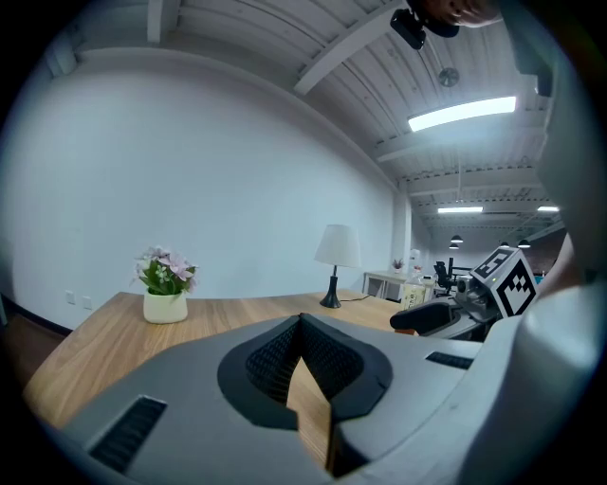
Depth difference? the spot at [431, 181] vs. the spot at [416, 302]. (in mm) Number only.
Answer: 2089
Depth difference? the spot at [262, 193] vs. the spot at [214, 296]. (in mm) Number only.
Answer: 184
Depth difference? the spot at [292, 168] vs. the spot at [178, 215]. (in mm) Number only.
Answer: 493
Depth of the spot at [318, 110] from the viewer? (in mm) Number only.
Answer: 1270
